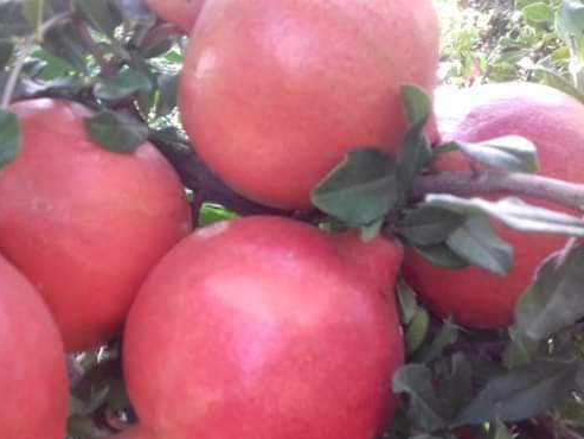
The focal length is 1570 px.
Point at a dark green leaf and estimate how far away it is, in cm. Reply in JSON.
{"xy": [521, 393], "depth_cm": 56.0}
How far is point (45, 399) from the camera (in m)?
0.49
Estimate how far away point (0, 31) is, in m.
0.54
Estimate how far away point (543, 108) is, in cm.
58.6
